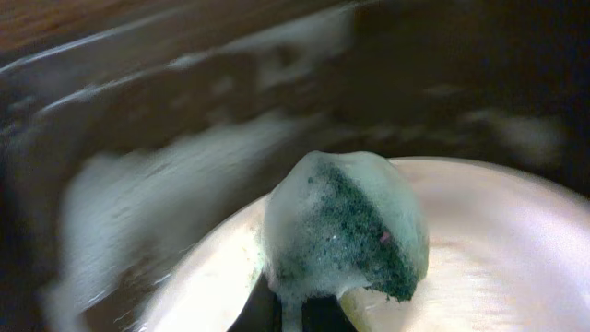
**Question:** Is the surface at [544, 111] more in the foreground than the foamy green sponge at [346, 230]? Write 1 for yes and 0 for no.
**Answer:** 0

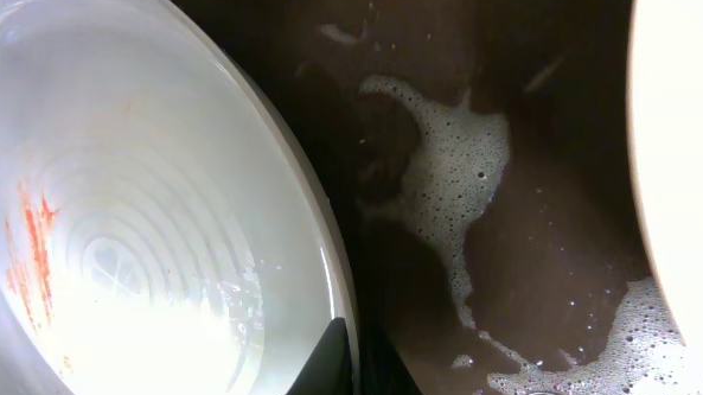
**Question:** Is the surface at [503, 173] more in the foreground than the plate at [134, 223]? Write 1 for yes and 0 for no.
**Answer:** 1

